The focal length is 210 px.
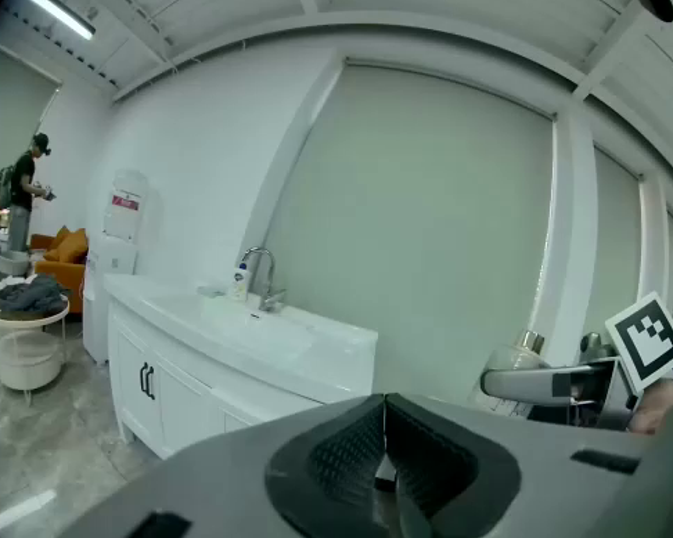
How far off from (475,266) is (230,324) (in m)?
1.231

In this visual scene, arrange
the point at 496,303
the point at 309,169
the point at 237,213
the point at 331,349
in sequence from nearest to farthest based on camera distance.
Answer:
the point at 331,349, the point at 496,303, the point at 237,213, the point at 309,169

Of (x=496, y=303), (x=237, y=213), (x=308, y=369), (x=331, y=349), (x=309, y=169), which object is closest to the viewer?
(x=308, y=369)

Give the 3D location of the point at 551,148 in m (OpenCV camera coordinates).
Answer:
(1.449, -0.936, 0.913)

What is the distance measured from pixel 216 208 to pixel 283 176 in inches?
16.49

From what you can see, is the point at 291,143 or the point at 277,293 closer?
the point at 277,293

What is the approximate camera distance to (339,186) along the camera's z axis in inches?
46.11

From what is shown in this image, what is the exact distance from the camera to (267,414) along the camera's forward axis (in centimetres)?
42.8

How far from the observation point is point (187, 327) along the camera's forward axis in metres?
0.498

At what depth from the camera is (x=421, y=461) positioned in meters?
0.059

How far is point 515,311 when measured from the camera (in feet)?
2.807

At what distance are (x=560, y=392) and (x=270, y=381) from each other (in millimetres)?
501

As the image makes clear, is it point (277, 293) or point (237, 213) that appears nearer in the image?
point (277, 293)

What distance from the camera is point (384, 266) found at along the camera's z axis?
41.35 inches

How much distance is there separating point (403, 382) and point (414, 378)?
0.062 metres

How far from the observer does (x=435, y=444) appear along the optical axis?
0.177 feet

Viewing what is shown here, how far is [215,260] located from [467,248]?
1351 millimetres

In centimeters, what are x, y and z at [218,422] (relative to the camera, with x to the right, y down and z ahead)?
(-33.2, 38.8, 44.8)

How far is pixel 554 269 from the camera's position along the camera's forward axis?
796 mm

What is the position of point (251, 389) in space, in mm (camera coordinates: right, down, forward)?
(-214, 279, 449)

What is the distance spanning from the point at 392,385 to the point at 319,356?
1.798 ft

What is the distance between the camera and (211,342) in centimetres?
47.8

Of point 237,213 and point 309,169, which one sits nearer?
point 237,213
